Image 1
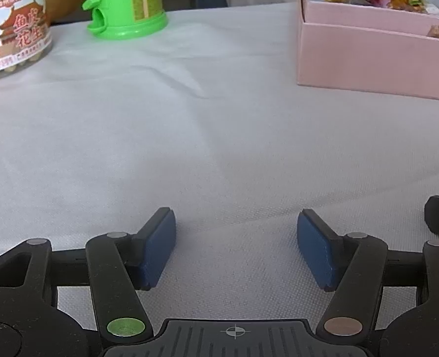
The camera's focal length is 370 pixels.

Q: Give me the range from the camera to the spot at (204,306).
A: 0.140 m
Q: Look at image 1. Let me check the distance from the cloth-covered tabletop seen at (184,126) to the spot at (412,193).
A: 0.142 m
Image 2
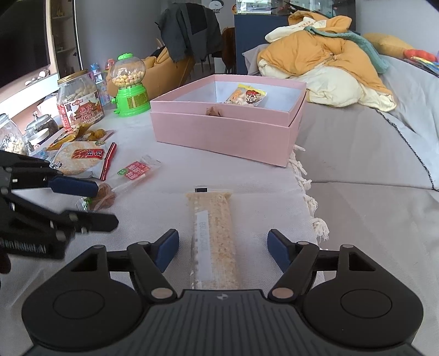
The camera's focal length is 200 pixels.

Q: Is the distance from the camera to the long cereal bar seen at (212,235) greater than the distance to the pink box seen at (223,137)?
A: no
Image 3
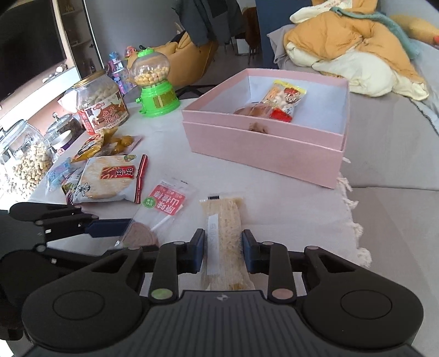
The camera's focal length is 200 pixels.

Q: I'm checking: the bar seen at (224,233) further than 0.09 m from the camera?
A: yes
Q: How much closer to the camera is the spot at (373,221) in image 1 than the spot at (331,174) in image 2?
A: 0.202 m
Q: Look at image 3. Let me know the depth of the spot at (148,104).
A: 0.394 m
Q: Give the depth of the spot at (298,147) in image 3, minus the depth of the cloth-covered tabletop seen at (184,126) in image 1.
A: -0.041 m
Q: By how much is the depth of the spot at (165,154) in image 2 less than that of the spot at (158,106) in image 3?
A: 0.129 m
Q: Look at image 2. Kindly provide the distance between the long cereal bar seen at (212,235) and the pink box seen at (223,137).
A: 0.143 m
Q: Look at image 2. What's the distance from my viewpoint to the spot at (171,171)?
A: 0.236 m
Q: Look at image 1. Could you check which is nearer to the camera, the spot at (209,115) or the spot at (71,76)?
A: the spot at (209,115)
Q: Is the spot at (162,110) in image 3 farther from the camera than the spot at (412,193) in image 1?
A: yes
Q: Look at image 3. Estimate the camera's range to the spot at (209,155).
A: 0.273 m
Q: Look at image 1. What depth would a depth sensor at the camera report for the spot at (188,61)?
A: 0.301 m
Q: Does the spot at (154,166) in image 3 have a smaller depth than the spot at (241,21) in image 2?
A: yes
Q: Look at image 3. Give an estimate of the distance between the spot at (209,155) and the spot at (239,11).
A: 1.496 m
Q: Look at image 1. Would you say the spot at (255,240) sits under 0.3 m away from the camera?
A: yes
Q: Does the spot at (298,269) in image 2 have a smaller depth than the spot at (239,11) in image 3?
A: yes
